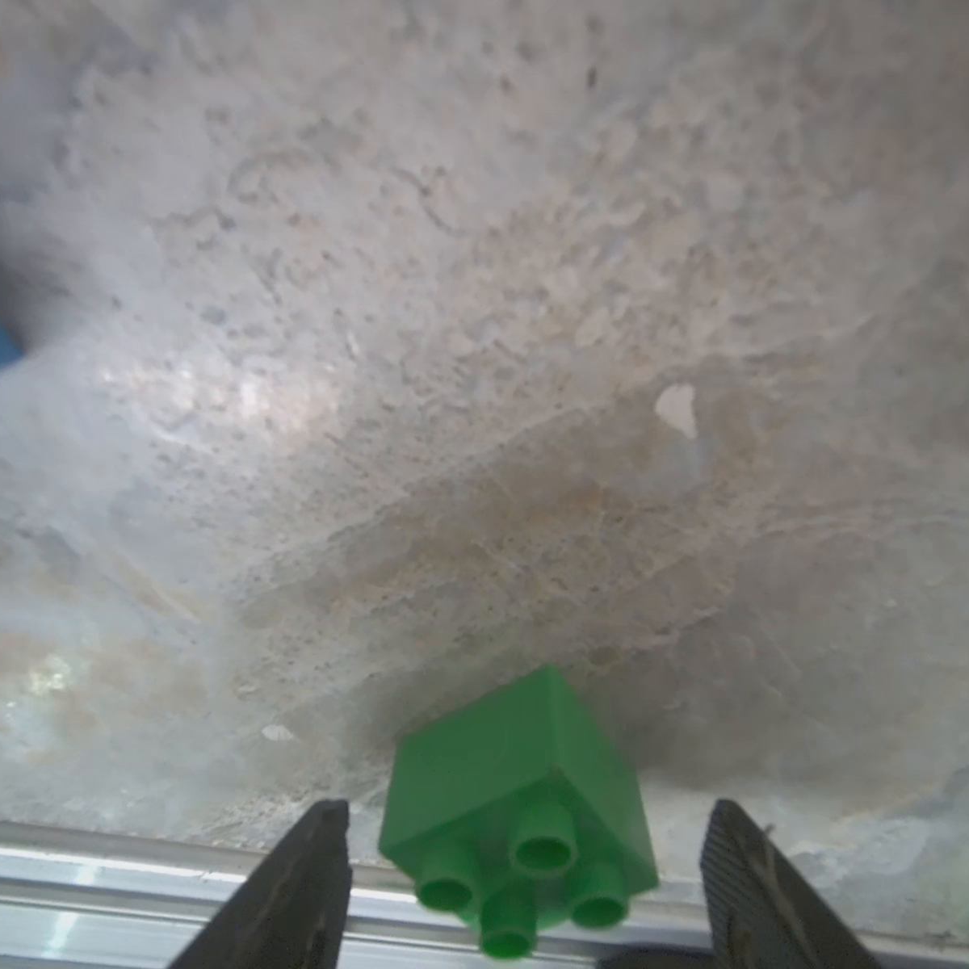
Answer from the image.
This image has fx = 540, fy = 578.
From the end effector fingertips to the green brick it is 0.02 m.
